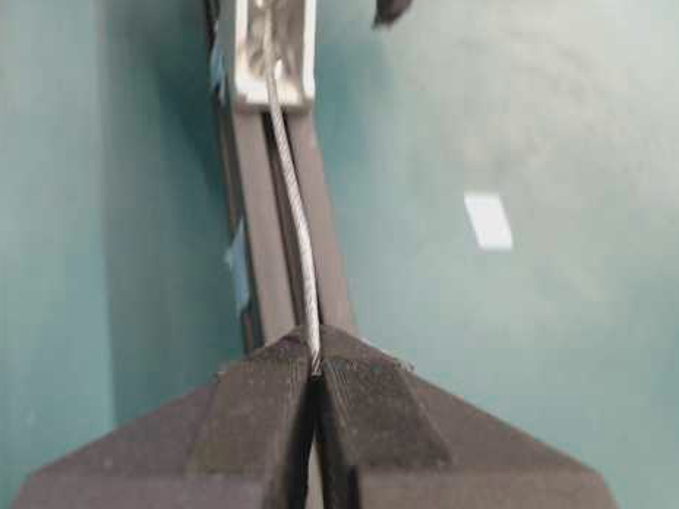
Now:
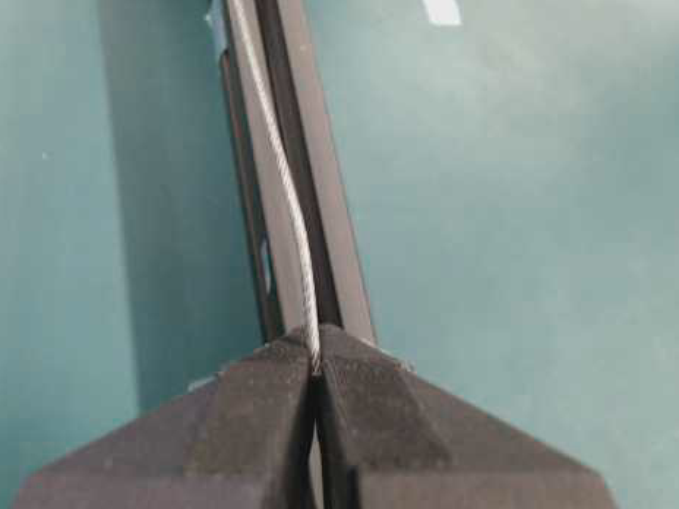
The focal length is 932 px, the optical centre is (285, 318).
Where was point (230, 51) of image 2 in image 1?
[253, 311]
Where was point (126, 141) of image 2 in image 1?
[128, 399]
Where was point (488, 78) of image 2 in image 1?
[544, 311]
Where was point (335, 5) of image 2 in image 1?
[371, 225]
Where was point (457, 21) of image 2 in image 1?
[508, 242]
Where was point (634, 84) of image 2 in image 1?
out of view
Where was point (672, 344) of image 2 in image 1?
out of view
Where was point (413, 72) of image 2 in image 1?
[460, 305]
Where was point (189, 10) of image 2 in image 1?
[206, 235]
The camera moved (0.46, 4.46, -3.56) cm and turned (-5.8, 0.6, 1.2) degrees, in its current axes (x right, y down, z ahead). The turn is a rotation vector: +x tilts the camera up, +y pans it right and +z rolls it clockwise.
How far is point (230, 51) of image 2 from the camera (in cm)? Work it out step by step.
Match in image 1: (253, 311)
Lens distortion: small
With the camera's turn undone = (253, 311) rotated by (5.8, -0.6, -1.2) degrees = (242, 217)
Shift in y = 217 - 51 = 166 px
Pixels from centre = 217 - 318 = -101 px
Depth = (focal length * move down - pixels from centre * move ahead) / shift = (932 * 4.46 - (-101) * (-3.56)) / 166 = (4156.72 - 359.56) / 166 = 3797.16 / 166 = 22.9 cm
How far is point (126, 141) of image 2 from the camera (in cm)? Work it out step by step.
Match in image 1: (128, 399)
Lens distortion: small
With the camera's turn undone = (128, 399) rotated by (5.8, -0.6, -1.2) degrees = (119, 308)
Shift in y = 308 - 141 = 167 px
Pixels from centre = 308 - 318 = -10 px
Depth = (focal length * move down - pixels from centre * move ahead) / shift = (932 * 4.46 - (-10) * (-3.56)) / 167 = (4156.72 - 35.6) / 167 = 4121.12 / 167 = 24.7 cm
